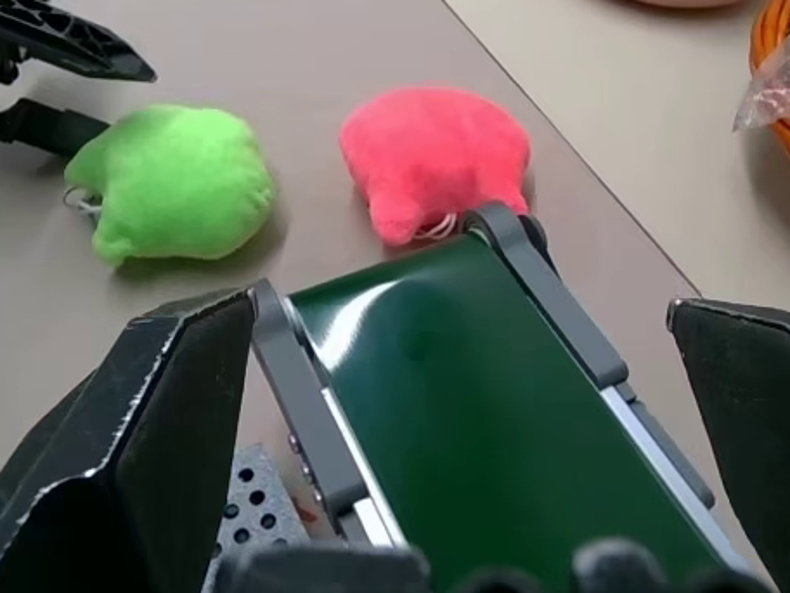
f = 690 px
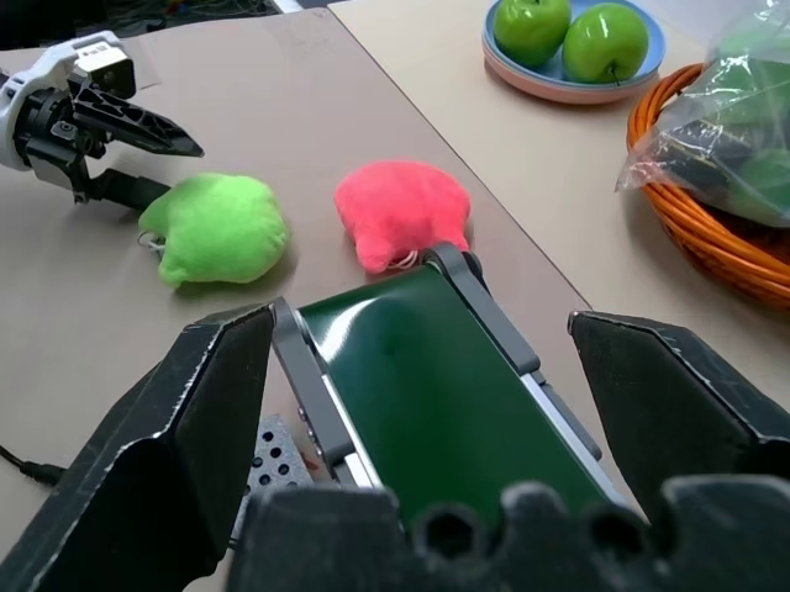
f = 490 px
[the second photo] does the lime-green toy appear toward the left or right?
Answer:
Left.
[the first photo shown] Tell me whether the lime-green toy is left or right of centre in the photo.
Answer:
Left.
